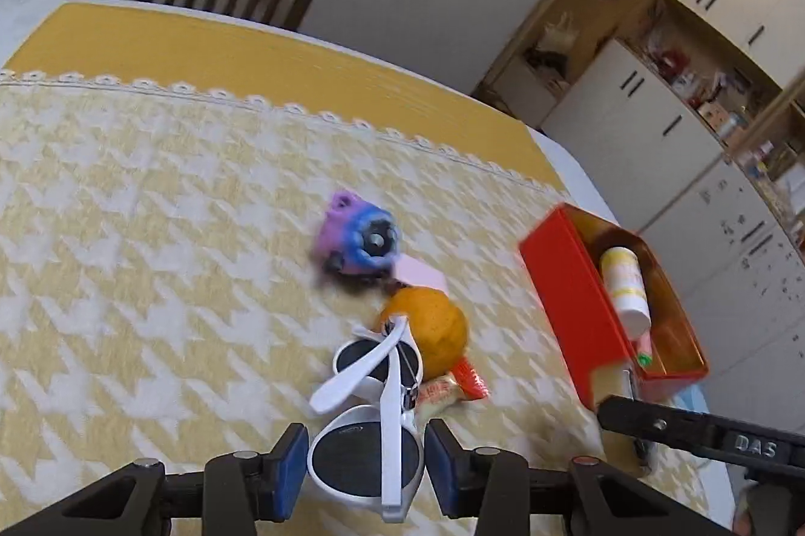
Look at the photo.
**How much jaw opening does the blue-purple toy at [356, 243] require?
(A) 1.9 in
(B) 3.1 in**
A

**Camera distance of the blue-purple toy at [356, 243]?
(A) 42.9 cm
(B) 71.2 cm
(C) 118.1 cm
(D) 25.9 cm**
D

